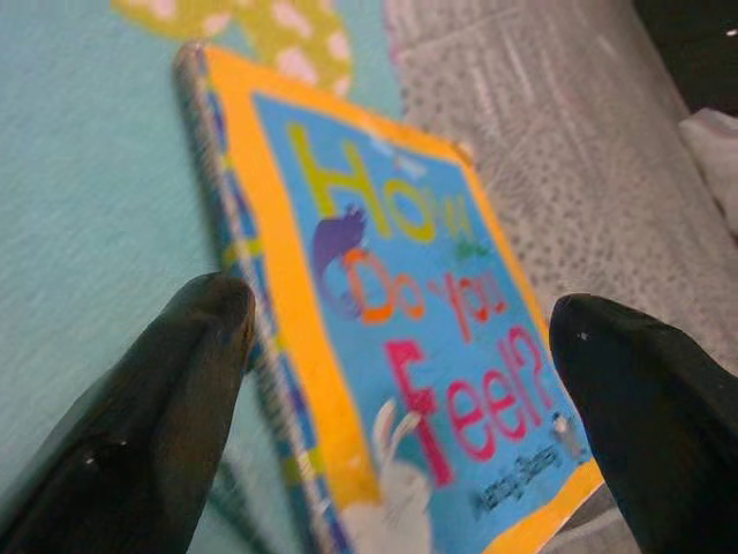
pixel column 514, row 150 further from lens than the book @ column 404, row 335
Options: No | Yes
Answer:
Yes
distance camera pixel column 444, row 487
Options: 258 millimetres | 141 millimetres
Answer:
141 millimetres
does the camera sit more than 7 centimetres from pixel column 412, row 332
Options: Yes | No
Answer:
Yes
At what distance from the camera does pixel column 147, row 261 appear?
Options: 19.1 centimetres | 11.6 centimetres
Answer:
11.6 centimetres
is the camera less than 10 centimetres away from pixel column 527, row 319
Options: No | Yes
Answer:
No
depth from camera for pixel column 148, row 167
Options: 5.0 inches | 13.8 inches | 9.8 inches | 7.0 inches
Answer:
5.0 inches
